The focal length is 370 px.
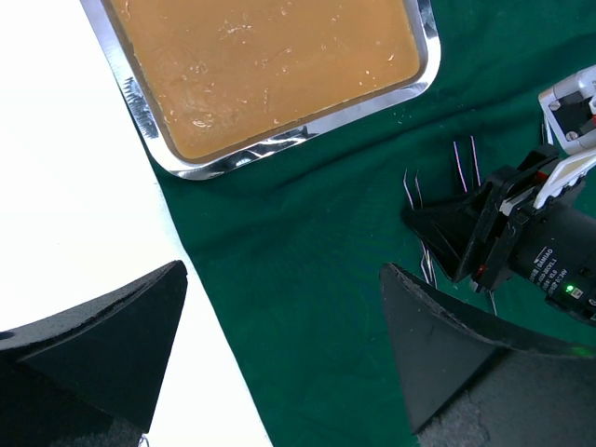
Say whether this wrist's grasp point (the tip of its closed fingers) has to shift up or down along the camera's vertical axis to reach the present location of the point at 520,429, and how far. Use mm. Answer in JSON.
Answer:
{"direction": "down", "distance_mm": 17}

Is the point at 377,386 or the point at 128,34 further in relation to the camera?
the point at 377,386

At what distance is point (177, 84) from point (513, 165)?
331 millimetres

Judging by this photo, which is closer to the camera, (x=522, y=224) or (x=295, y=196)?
(x=522, y=224)

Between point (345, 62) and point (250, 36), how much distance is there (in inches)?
3.22

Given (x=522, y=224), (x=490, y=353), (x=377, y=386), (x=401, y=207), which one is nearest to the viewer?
(x=490, y=353)

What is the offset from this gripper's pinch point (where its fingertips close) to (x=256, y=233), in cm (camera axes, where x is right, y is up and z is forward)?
(-2.8, 1.2, 15.9)

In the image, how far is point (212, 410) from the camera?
33.8 cm

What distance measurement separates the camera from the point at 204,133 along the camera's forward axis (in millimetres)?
288

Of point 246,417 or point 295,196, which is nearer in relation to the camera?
point 295,196

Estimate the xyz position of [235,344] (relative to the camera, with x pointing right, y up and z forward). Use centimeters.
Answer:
(-5.5, -10.5, 33.0)

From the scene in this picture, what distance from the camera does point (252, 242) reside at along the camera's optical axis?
31.1 cm

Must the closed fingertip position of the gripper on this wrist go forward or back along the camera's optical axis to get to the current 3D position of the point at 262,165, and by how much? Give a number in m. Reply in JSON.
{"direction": "forward", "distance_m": 0.152}

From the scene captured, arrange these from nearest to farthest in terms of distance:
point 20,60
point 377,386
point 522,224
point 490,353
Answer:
point 490,353, point 522,224, point 20,60, point 377,386

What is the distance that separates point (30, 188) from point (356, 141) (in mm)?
259

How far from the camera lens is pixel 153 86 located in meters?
0.273

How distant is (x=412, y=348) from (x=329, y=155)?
22.9 centimetres

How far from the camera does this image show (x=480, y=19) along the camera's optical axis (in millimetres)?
331

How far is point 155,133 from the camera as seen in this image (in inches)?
10.74

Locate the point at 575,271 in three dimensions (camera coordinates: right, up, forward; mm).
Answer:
(169, -26, 219)

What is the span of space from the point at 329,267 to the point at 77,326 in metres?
0.271

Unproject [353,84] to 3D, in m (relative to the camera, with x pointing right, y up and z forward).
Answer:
(0.049, 0.122, 0.311)

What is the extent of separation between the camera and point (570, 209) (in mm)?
236

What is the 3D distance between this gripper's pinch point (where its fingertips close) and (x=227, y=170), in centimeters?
16.2

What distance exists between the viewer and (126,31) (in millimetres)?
261

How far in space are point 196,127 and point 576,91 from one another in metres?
0.245

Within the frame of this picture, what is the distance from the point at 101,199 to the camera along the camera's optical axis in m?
0.282
